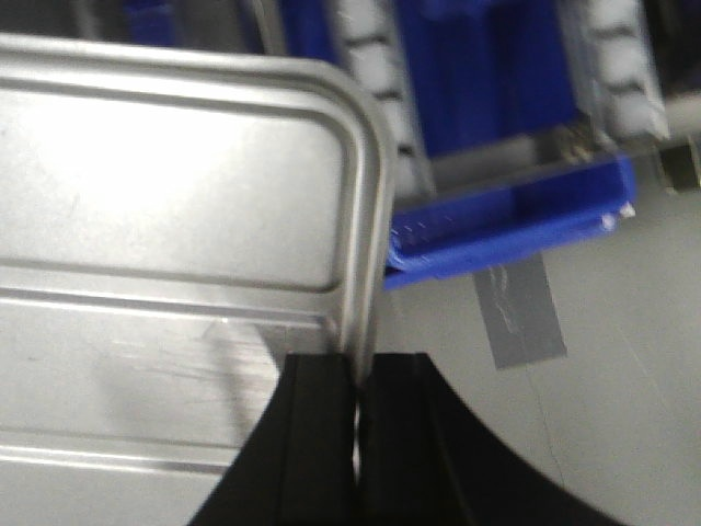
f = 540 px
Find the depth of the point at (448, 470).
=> Around 7.2 cm.
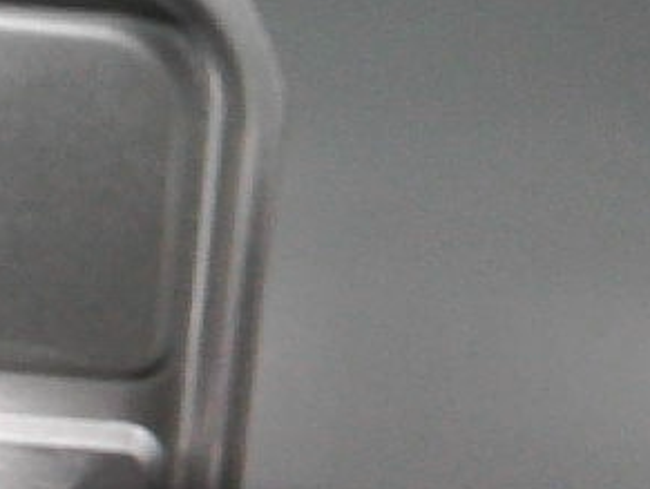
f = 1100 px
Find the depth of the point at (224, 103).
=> Around 10.8 cm.
